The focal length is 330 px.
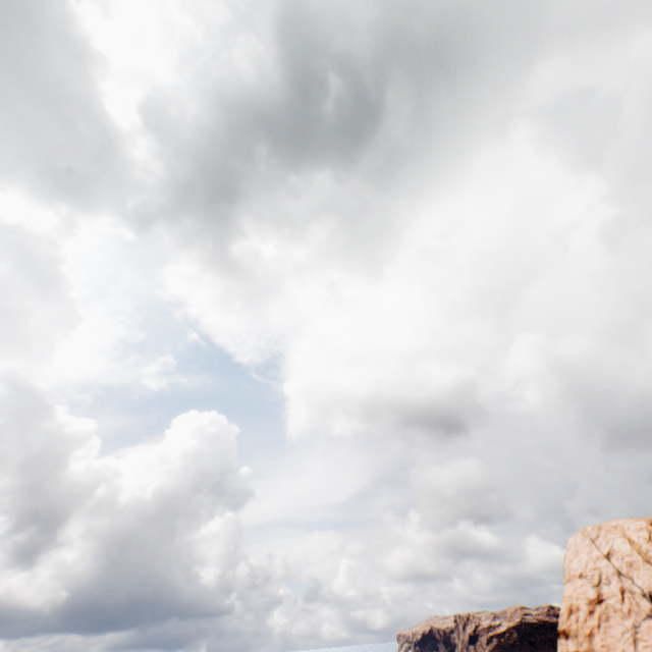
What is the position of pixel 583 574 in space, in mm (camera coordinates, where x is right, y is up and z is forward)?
(55678, -53694, 70562)

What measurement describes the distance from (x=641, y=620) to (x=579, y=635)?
40.0ft

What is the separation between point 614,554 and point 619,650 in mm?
15664

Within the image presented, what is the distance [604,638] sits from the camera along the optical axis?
61438mm

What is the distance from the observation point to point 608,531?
234 ft

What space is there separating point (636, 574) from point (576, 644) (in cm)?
1835

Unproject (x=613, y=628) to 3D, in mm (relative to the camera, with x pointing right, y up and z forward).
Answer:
(54100, -56781, 61281)

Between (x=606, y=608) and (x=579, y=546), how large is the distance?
1204 cm

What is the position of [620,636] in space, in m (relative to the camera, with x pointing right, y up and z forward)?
(54.08, -56.89, 59.78)

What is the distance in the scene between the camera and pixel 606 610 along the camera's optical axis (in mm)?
63750

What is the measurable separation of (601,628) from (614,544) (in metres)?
15.5

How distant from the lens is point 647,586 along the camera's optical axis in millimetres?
59875

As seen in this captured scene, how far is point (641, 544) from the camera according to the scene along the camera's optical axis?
62.4 m

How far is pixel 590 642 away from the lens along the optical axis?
62688 mm

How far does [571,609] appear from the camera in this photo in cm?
6788

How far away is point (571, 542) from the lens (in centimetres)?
7681

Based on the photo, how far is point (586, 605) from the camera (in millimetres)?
66625
